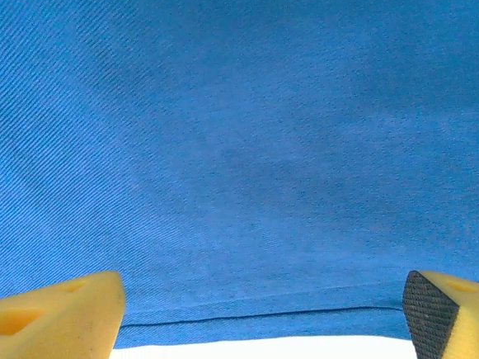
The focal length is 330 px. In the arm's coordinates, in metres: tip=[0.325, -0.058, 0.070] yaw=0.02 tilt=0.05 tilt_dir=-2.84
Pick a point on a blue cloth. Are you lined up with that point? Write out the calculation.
Blue cloth: at (262, 140)
Spot straight below the gripper: (270, 183)
Gap right in the picture ≈ -0.004 m
Gap up in the picture ≈ 0.021 m
Picture right, in the arm's axes = (cos(yaw), sin(yaw)) = (cos(0.02), sin(0.02)) = (1.000, 0.020)
Picture up, in the arm's axes = (-sin(yaw), cos(yaw)) = (-0.020, 1.000)
Move = gap right · picture right + gap up · picture up = -0.004 · (1.000, 0.020) + 0.021 · (-0.020, 1.000) = (-0.004, 0.021) m
Goal = tip + move = (0.325, -0.058) + (-0.004, 0.021) = (0.321, -0.037) m
Distance to move = √((-0.004)² + 0.021²) = 0.021 m
Lined up (within 0.02 m)? 0.021 ≥ 0.02, so no
